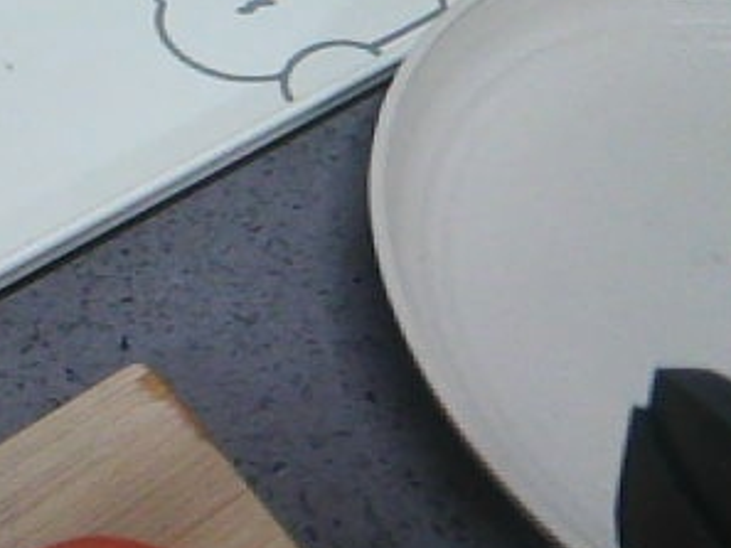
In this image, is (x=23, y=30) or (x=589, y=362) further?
(x=23, y=30)

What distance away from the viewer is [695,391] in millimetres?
97

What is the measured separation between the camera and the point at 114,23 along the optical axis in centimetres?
30.7

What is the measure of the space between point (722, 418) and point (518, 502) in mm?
130

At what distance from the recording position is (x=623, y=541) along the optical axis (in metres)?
0.108

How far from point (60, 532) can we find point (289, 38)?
0.489 ft

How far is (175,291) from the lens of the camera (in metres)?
0.265

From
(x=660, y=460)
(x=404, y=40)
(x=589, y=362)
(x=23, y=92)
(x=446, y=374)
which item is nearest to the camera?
(x=660, y=460)

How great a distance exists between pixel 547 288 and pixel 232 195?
0.075 m

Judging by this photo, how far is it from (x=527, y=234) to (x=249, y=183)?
66mm

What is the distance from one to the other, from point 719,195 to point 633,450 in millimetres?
209

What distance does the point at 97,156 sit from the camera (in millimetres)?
280

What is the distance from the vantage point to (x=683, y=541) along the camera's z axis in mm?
97

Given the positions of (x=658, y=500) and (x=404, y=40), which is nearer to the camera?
(x=658, y=500)

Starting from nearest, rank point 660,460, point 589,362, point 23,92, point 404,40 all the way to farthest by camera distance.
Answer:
point 660,460, point 589,362, point 23,92, point 404,40

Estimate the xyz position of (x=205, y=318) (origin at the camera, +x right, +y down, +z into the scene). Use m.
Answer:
(-0.035, 0.010, 0.263)

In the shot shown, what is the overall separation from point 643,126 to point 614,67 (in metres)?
0.017

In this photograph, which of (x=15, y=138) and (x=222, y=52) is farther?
(x=222, y=52)

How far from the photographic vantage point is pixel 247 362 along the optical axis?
0.258 meters

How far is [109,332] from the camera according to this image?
10.11 inches

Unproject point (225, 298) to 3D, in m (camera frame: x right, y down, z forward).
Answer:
(-0.031, 0.006, 0.266)

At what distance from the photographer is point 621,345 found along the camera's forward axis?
0.272m

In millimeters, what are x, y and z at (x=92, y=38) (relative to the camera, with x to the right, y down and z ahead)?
(-70, -61, 303)
